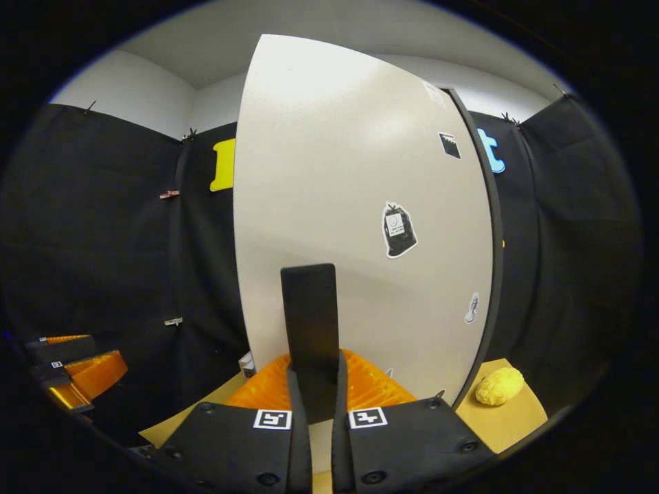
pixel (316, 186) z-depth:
13 cm
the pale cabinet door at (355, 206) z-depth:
14 cm
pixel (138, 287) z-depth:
70 cm
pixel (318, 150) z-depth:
13 cm
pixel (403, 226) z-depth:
16 cm
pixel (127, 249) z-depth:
67 cm
